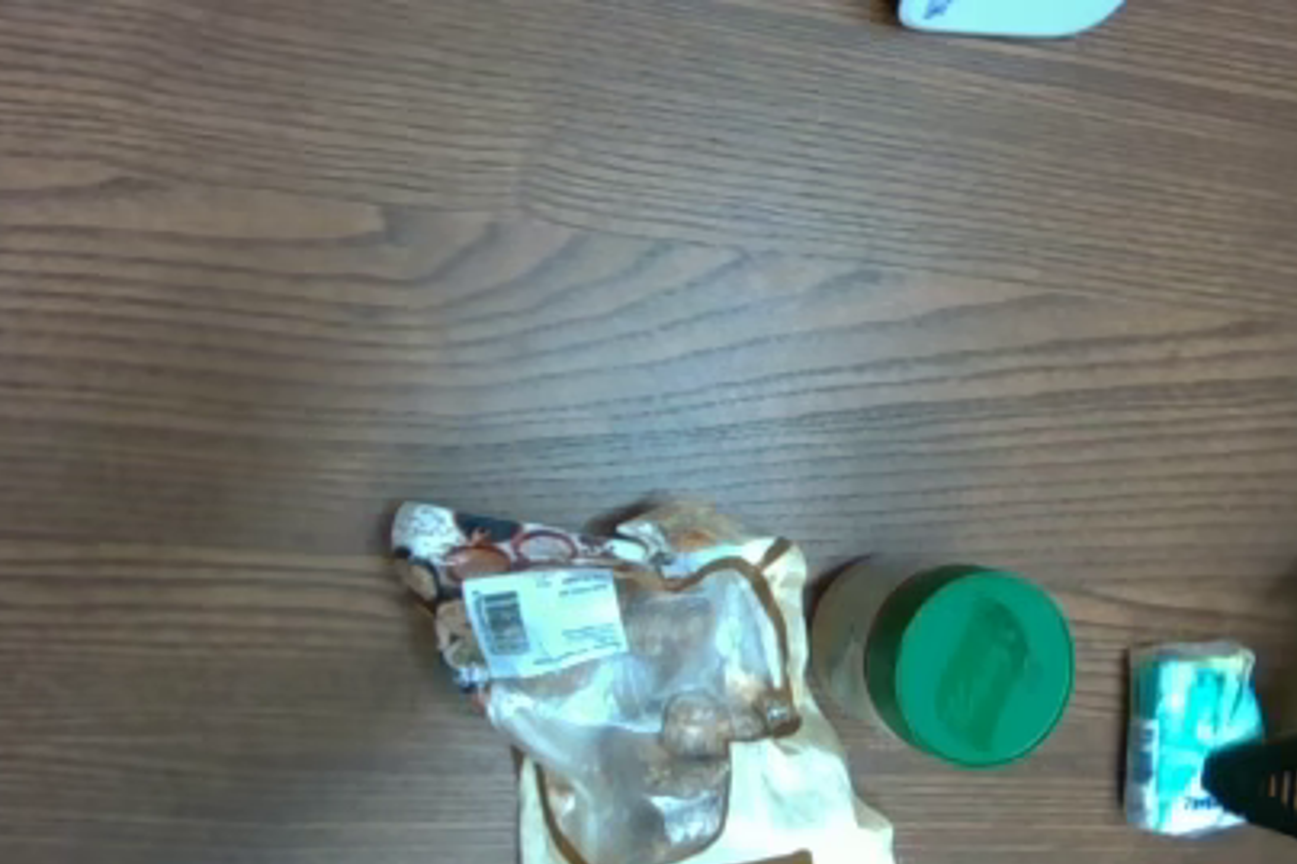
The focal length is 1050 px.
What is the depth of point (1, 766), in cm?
35.0
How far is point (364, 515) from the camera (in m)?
0.371
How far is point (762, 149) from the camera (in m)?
0.394
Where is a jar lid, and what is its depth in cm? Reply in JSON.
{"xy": [967, 643], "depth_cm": 34.1}
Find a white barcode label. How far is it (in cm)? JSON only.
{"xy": [540, 611], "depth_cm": 34.6}
